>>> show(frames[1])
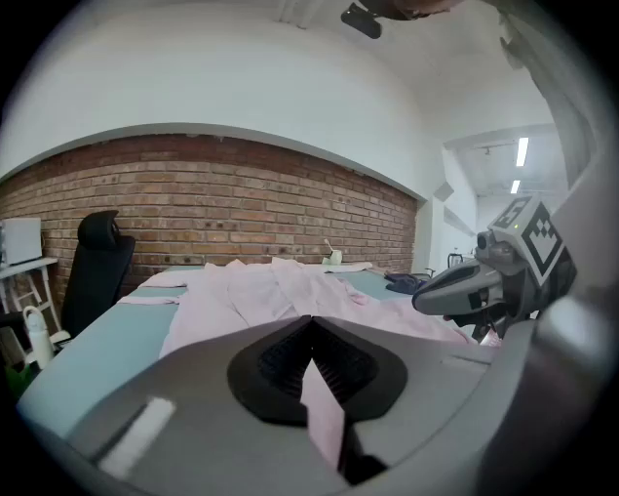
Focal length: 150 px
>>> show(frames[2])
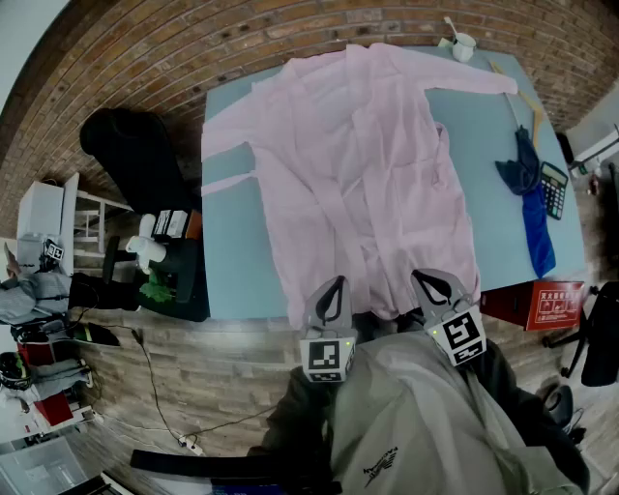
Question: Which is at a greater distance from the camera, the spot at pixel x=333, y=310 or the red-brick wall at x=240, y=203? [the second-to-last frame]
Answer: The red-brick wall at x=240, y=203.

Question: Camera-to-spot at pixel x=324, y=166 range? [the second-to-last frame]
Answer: Approximately 89.1 cm.

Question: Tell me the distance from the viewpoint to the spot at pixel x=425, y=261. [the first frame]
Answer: Approximately 140.1 cm.

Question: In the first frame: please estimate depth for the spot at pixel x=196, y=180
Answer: Approximately 58.8 cm.

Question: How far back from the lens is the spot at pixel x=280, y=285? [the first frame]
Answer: Approximately 45.0 cm.

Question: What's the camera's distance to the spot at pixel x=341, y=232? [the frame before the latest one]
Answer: Approximately 100.2 cm.

